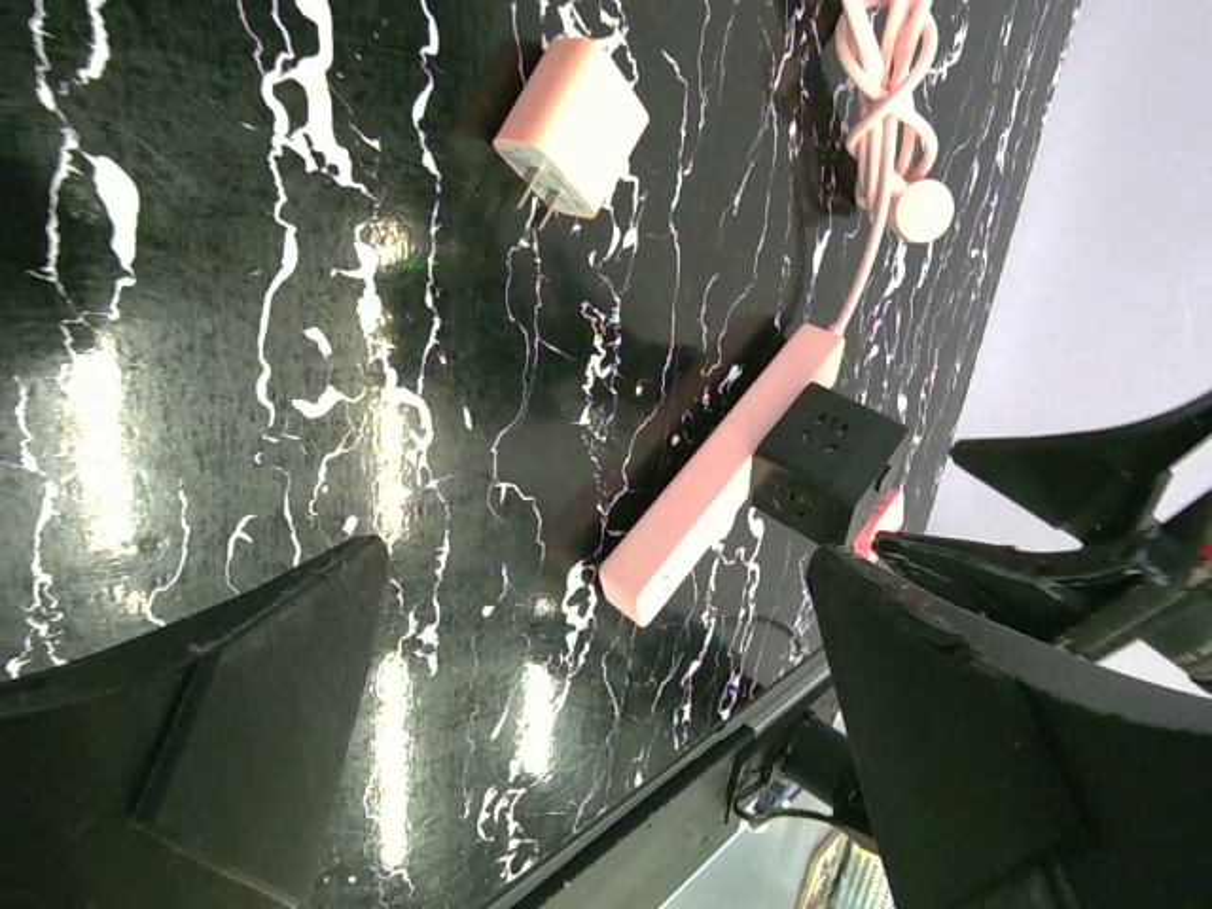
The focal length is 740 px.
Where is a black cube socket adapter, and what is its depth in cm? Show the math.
Pixel: (826, 463)
Edges: (788, 527), (859, 406)
Size in the image = √((859 - 788)² + (527 - 406)²) = 140 px
Physical size ≈ 7.6 cm
Depth = focal length · physical size / size in the image = 740 · 7.6 / 140 = 40.2 cm
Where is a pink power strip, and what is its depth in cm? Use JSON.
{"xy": [692, 516], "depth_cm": 37.3}
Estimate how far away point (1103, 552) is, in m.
0.272
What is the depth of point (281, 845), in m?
0.102
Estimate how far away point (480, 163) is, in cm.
25.4
